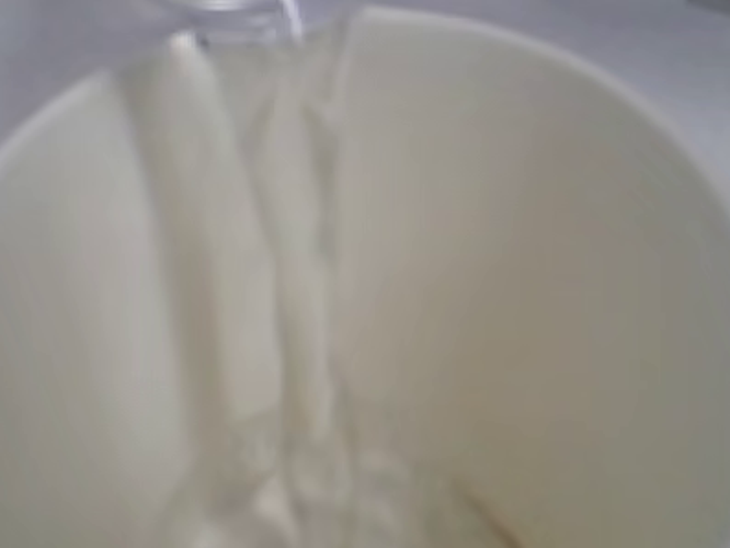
* **estimated depth of the spot at (392, 6):** 29.0 cm
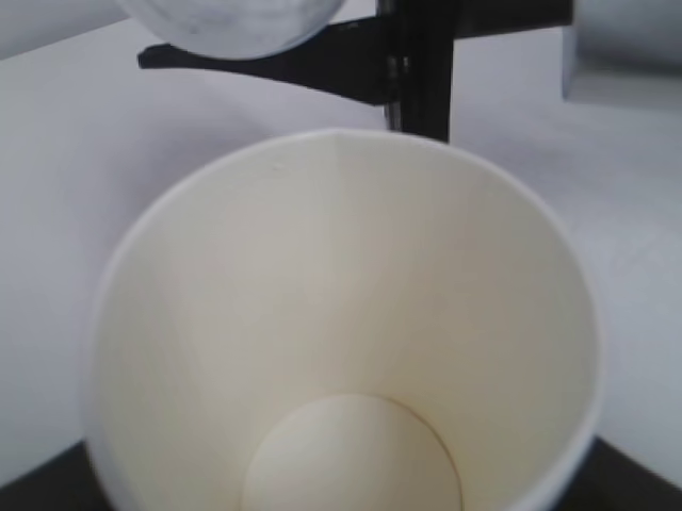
* **estimated depth of the spot at (618, 429):** 19.5 cm
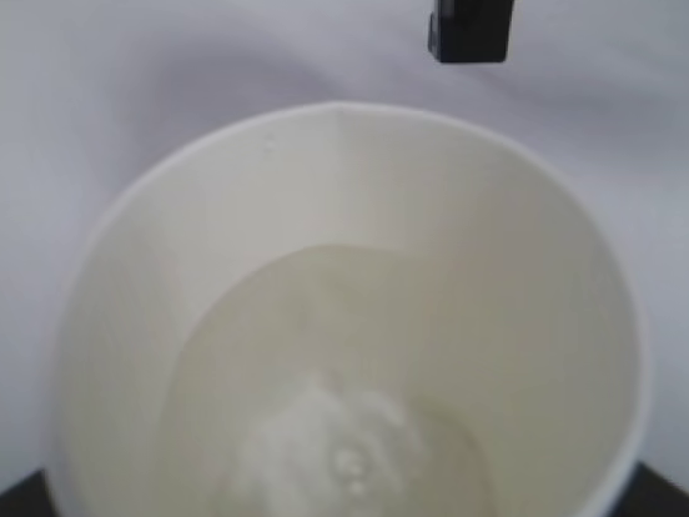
* **estimated depth of the spot at (170, 83):** 29.9 cm
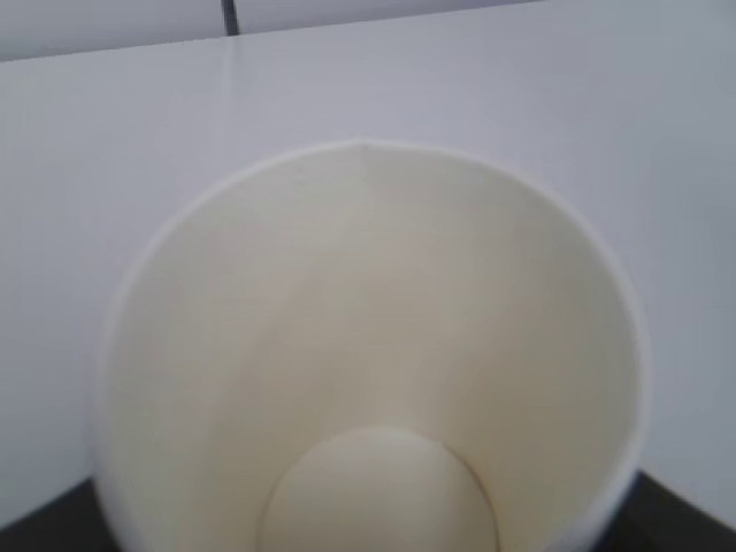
* **estimated depth of the spot at (692, 29):** 33.7 cm
